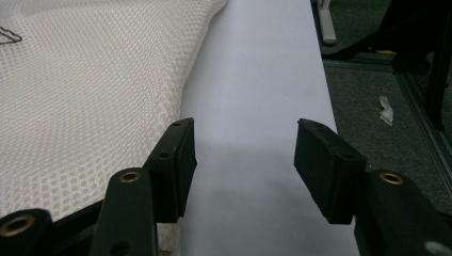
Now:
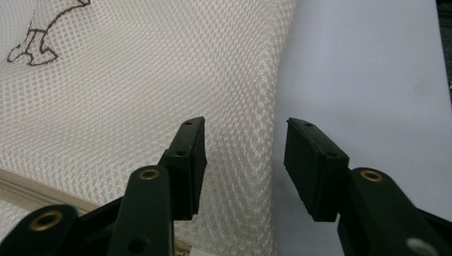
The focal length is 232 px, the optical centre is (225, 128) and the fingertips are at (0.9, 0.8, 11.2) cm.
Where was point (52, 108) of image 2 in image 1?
out of view
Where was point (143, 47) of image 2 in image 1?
[70, 74]
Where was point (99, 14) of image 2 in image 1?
[30, 49]
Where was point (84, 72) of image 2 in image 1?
[8, 98]
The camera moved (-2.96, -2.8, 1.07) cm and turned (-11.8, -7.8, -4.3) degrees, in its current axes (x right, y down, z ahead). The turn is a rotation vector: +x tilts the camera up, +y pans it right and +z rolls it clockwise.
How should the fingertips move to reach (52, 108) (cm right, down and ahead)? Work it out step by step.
Same point in image 1: out of view, so can't triangulate
Depth by eye ~ 16.1 cm
Right of the camera = (x - centre x) * depth / focal length = (52 - 225) * 16.1 / 232 = -12.0 cm
Down from the camera = (y - centre y) * depth / focal length = (108 - 128) * 16.1 / 232 = -1.4 cm
Offset = (right, down, depth) - fingertips = (-12.0, -1.4, 16.1) - (0.9, 0.8, 11.2) = (-12.9, -2.2, 4.9) cm
If I closed now, would that point be between the fingertips? no
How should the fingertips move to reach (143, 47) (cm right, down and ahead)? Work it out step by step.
Same point in image 1: (70, 74)
Lens distortion: small
Corrected for the turn = (70, 74) rotated by (11.8, 7.8, 4.3) degrees = (109, 16)
Shift in x = 109 - 143 = -34 px
Pixels from centre = 109 - 225 = -116 px
Depth = (focal length * move right - pixels from centre * move ahead) / shift = (232 * (-2.96) - (-116) * 1.07) / (-34) = (-686.72 - (-124.12)) / (-34) = -562.6 / (-34) = 16.5 cm
Right of the camera = (x - centre x) * depth / focal length = (143 - 225) * 16.5 / 232 = -5.8 cm
Down from the camera = (y - centre y) * depth / focal length = (47 - 128) * 16.5 / 232 = -5.8 cm
Offset = (right, down, depth) - fingertips = (-5.8, -5.8, 16.5) - (0.9, 0.8, 11.2) = (-6.7, -6.6, 5.3) cm
If I closed now, would that point be between the fingertips? no
